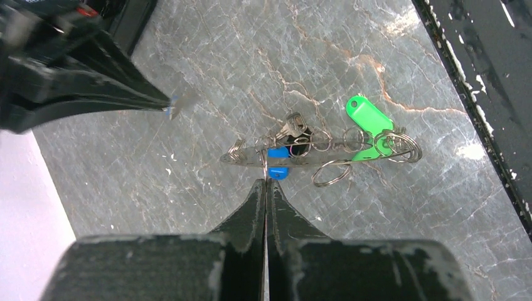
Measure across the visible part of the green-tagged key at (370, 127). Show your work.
True size ~ 5.5 cm
Edges: (367, 100), (375, 159)
Size in the image = sqrt((375 - 367)**2 + (159 - 100)**2) = 60 px
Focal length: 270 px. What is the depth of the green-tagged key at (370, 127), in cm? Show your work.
Distance = focal length * true size / size in the image = 270 * 5.5 / 60 = 24.8 cm
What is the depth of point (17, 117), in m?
0.156
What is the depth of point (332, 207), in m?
0.283
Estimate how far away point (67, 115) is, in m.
0.187
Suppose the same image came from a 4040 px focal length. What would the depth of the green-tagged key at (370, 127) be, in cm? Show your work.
Distance = focal length * true size / size in the image = 4040 * 5.5 / 60 = 370.3 cm
